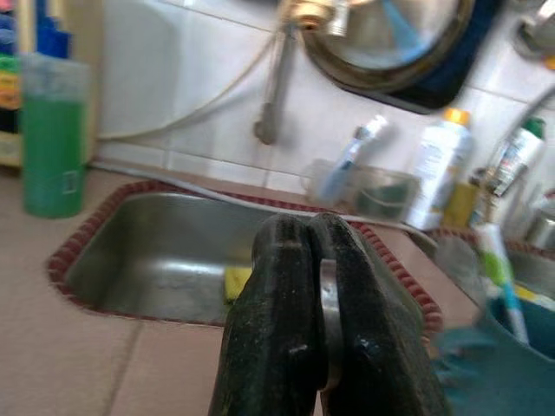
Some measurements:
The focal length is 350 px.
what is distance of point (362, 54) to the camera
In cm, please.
The camera is 55.1 cm from point (362, 54).
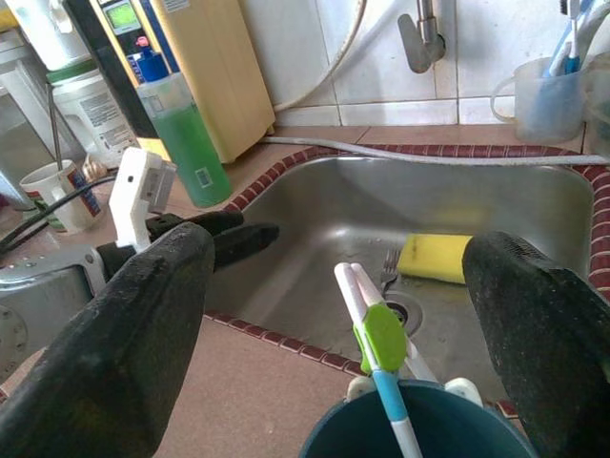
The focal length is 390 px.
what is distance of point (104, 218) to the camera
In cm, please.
The camera is 59.6 cm from point (104, 218).
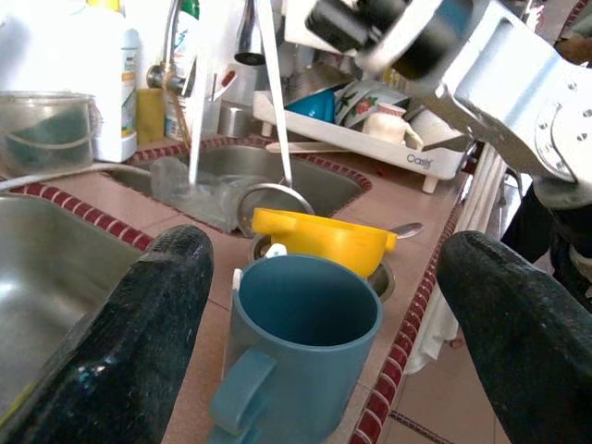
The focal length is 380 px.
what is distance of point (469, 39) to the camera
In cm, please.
The camera is 16.6 cm from point (469, 39).
